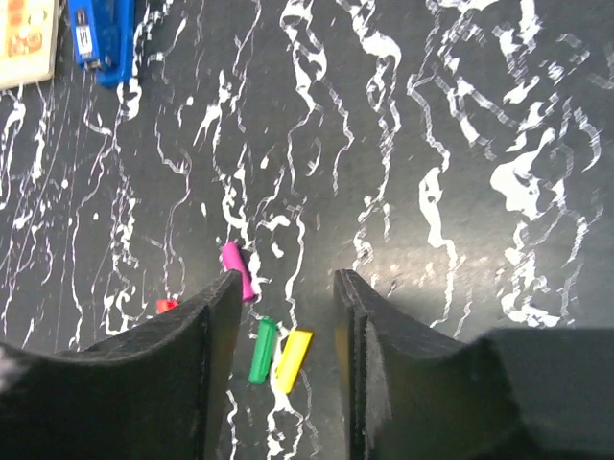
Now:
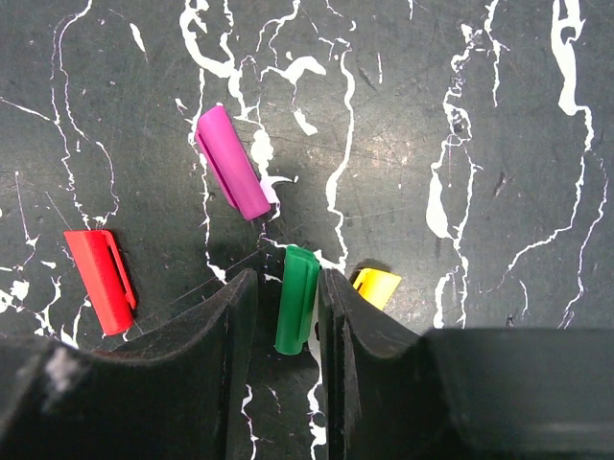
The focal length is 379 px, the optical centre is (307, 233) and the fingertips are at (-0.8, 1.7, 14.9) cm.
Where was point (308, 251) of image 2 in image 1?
[273, 321]
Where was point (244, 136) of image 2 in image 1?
[245, 257]
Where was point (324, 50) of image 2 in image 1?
[289, 212]
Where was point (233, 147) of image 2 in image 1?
[238, 262]
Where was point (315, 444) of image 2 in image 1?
[270, 454]
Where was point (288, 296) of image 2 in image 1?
[256, 346]
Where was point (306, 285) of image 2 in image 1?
[266, 340]
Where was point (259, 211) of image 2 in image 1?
[246, 296]
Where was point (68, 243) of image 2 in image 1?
[157, 305]
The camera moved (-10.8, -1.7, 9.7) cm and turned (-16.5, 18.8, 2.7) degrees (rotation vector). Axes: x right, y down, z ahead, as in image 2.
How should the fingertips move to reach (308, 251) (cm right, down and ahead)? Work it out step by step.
In image 1: (273, 321)
Lens distortion: small
With the camera's turn undone = (273, 321) rotated by (16.5, -18.8, -2.7) degrees = (143, 217)
Parallax in x = 143 − 308 = -165 px
Pixels from centre = 143 − 307 = -164 px
Depth = (focal length × move right − pixels from centre × move ahead) ÷ parallax = (379 × (-10.8) − (-164) × 9.7) ÷ (-165) = (-4093.2 − (-1590.8)) ÷ (-165) = -2502.4 ÷ (-165) = 15.2 cm
Right of the camera = (x − centre x) × depth ÷ focal length = (308 − 307) × 15.2 ÷ 379 = 0.0 cm
Down from the camera = (y − centre y) × depth ÷ focal length = (251 − 233) × 15.2 ÷ 379 = 0.7 cm
Offset = (right, down, depth) − fingertips = (0.0, 0.7, 15.2) − (-0.8, 1.7, 14.9) = (0.8, -1.0, 0.3) cm
Between the fingers? maybe
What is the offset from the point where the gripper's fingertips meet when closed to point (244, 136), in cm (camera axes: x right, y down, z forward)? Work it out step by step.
In image 1: (245, 257)
Lens distortion: small
With the camera's turn undone = (245, 257) rotated by (16.5, -18.8, -2.7) degrees = (99, 148)
Parallax in x = 99 − 244 = -145 px
Pixels from centre = 99 − 307 = -208 px
Depth = (focal length × move right − pixels from centre × move ahead) ÷ parallax = (379 × (-10.8) − (-208) × 9.7) ÷ (-145) = (-4093.2 − (-2017.6)) ÷ (-145) = -2075.6 ÷ (-145) = 14.3 cm
Right of the camera = (x − centre x) × depth ÷ focal length = (244 − 307) × 14.3 ÷ 379 = -2.4 cm
Down from the camera = (y − centre y) × depth ÷ focal length = (136 − 233) × 14.3 ÷ 379 = -3.7 cm
Offset = (right, down, depth) − fingertips = (-2.4, -3.7, 14.3) − (-0.8, 1.7, 14.9) = (-1.6, -5.4, -0.6) cm
Between the fingers? no
